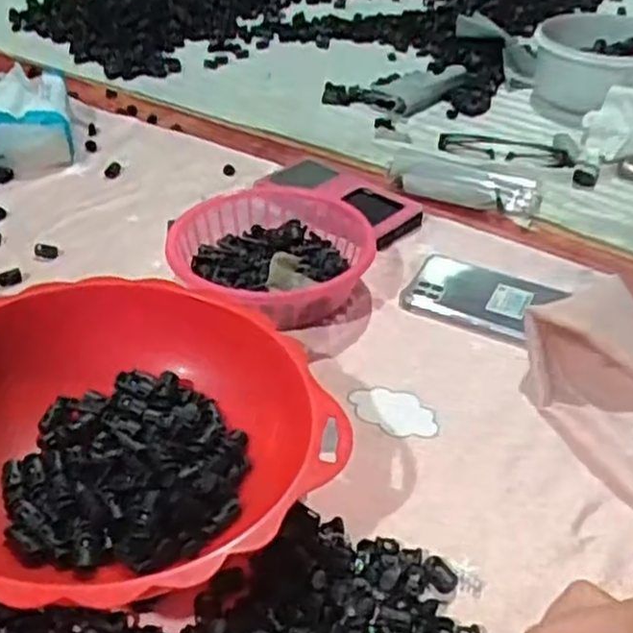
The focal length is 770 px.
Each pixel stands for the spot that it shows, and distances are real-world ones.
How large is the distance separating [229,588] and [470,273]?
1.179 feet

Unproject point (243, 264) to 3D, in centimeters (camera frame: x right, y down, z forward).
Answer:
(-6.2, -4.4, 65.5)

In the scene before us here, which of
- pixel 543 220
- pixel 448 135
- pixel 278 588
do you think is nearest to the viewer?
pixel 278 588

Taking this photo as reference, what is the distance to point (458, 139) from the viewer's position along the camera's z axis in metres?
0.89

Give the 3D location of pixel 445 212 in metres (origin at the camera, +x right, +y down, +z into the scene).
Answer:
(0.124, -0.100, 0.758)

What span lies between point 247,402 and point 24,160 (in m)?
0.49

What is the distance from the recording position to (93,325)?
1.676 feet

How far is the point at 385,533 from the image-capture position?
452 millimetres

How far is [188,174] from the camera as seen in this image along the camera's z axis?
2.655ft

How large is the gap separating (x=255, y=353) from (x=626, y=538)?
0.25m

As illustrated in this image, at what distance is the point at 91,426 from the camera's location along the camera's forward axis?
476 mm

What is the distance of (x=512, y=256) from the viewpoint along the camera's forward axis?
69.9 cm

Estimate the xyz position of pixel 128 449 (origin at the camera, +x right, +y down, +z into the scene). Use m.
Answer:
(-0.113, 0.079, 0.453)

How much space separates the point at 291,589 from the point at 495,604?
11.3 cm

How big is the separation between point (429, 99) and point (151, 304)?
618 millimetres

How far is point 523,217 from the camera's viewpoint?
0.76 m

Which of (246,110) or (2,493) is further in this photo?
(246,110)

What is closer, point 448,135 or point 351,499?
point 351,499

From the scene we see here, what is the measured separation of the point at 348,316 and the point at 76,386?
0.23 m

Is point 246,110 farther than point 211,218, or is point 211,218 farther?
point 246,110

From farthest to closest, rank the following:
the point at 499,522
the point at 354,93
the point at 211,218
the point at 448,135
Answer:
the point at 354,93 > the point at 448,135 > the point at 211,218 > the point at 499,522

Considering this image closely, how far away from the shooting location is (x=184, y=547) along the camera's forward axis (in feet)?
1.37

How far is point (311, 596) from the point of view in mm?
406
